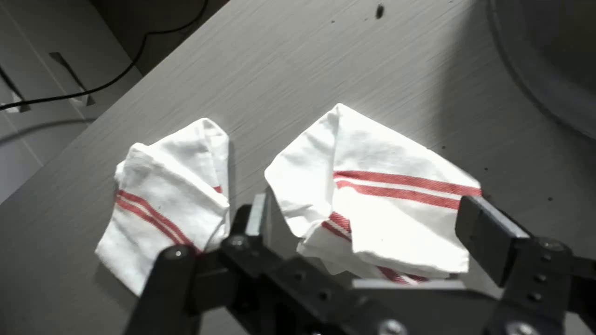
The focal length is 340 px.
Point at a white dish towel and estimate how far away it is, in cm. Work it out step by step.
Position in the image: (369, 191)
Opposite edges: (276, 156), (468, 257)
Size in pixels = sqrt((468 - 276)^2 + (257 - 156)^2) = 217 px
Physical size: about 21.9 cm
Depth = focal length * physical size / size in pixels = 340 * 21.9 / 217 = 34.3 cm
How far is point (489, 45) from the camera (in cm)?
31.1
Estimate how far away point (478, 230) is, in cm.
14.0
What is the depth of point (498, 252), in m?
0.13
